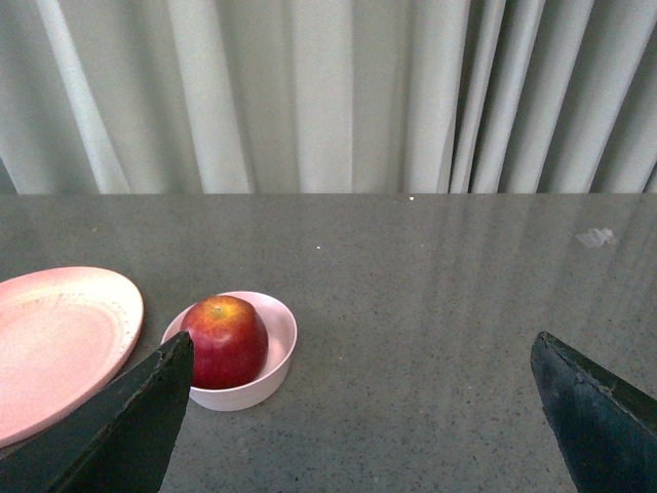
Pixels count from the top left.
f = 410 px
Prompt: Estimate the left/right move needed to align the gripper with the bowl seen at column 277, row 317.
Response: Close to 5.9cm to the left.

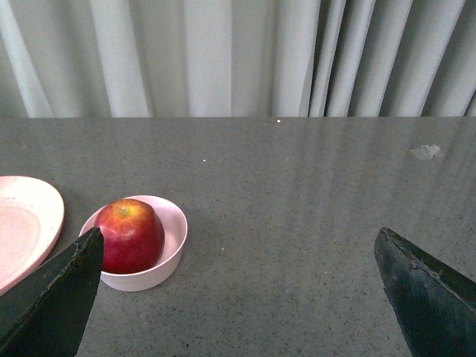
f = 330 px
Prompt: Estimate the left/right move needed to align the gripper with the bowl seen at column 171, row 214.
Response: Close to 5.9cm to the left.

